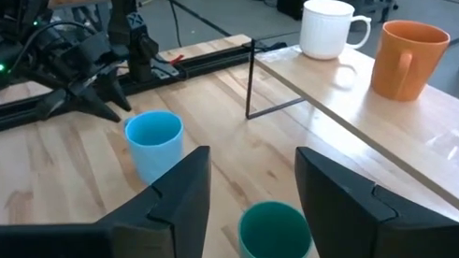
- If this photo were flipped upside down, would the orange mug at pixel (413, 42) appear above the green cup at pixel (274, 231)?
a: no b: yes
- a
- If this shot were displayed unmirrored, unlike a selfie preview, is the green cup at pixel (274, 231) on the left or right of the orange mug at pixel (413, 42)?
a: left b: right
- a
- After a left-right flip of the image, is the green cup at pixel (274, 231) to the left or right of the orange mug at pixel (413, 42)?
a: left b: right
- b
